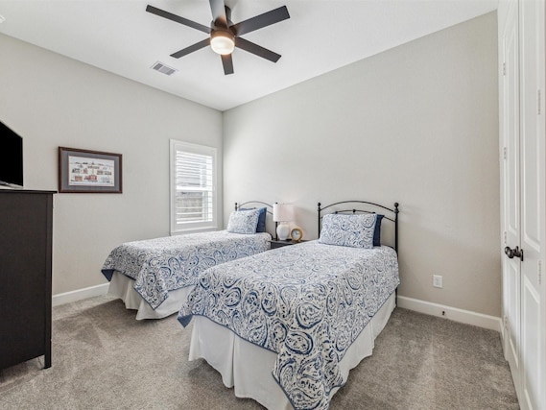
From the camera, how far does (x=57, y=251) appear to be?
2926 millimetres

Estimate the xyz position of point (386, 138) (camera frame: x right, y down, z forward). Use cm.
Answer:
(129, -76, 310)

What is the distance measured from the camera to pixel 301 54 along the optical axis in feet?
10.2

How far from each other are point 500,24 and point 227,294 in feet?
9.85

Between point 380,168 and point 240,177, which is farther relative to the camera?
point 240,177

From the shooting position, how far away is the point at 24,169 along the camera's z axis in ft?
8.89

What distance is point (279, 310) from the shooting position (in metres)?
1.46

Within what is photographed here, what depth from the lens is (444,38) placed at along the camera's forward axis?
9.02ft

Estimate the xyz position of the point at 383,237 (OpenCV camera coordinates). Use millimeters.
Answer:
(1269, 377, 3130)

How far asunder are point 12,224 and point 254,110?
357 centimetres

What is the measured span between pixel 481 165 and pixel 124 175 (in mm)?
4131

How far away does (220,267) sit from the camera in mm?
1976

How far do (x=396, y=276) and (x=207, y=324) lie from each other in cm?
201

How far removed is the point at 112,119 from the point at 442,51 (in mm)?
3944

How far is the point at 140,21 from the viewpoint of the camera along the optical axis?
8.07 ft

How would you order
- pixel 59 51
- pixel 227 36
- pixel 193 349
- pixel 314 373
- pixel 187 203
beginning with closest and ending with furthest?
1. pixel 314 373
2. pixel 193 349
3. pixel 227 36
4. pixel 59 51
5. pixel 187 203

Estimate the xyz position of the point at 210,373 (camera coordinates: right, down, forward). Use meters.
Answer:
(-0.44, 1.17, 1.81)

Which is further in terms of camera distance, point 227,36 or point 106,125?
point 106,125

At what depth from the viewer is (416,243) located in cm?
292

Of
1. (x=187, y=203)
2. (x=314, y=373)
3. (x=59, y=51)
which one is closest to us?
(x=314, y=373)

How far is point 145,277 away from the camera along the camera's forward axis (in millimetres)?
2534

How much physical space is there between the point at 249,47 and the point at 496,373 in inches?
125
